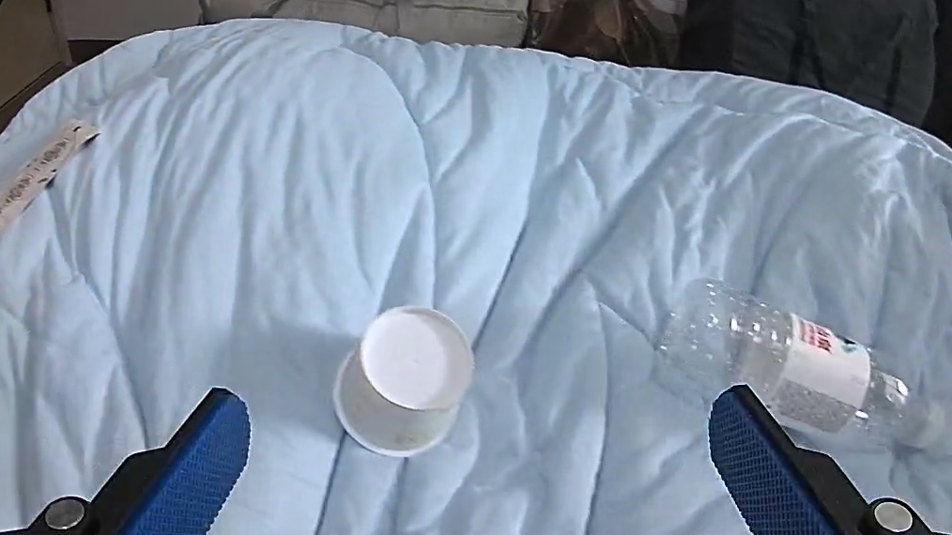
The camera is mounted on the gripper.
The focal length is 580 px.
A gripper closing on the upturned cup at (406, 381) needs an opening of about 5.2 centimeters.
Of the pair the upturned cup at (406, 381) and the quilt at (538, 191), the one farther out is the quilt.
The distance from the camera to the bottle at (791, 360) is 26.6 centimeters.
